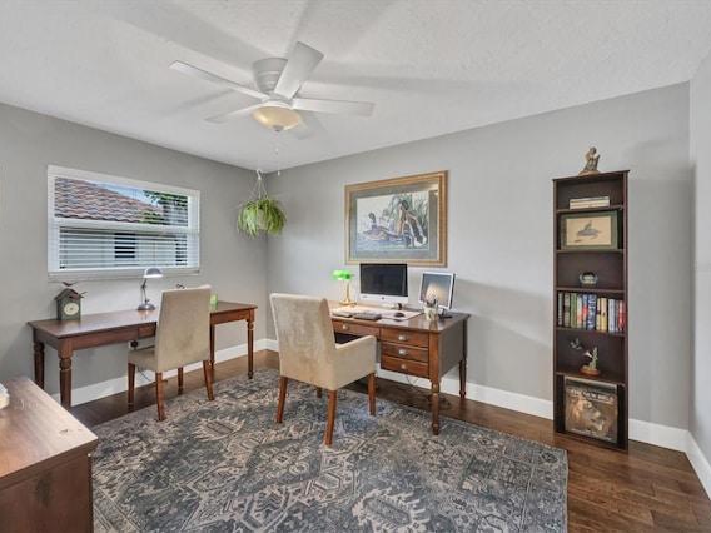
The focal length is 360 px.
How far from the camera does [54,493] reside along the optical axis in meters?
0.89

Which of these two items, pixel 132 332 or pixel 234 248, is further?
pixel 234 248

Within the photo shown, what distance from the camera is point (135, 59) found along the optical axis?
1.94 meters

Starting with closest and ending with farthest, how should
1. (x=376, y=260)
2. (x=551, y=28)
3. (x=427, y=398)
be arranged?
(x=551, y=28), (x=427, y=398), (x=376, y=260)

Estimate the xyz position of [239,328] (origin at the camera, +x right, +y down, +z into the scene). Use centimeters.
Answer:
(-139, 74, 423)

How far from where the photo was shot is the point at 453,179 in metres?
3.21

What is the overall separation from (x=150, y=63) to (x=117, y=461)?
7.65 ft

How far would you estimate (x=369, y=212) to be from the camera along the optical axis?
3.69m

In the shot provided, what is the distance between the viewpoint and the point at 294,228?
430 centimetres

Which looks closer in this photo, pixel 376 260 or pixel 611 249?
pixel 611 249

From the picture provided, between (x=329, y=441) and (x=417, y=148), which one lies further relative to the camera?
(x=417, y=148)

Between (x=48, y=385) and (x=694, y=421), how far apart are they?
4.48 meters

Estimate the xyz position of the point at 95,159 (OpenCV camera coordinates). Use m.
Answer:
(-2.24, -0.92, 2.97)

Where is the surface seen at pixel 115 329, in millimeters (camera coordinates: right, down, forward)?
(-1762, 464, 2546)

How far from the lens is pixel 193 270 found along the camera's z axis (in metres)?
3.77

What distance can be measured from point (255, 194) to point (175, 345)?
7.59ft

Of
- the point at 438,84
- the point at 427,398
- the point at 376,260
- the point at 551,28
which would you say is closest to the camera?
the point at 551,28

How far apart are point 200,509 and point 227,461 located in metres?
0.40

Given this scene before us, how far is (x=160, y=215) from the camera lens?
3.52 metres

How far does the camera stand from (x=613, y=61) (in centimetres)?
209

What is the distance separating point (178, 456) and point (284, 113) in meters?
2.18

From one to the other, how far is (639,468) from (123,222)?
167 inches

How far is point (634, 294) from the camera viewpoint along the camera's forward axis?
2.51 meters
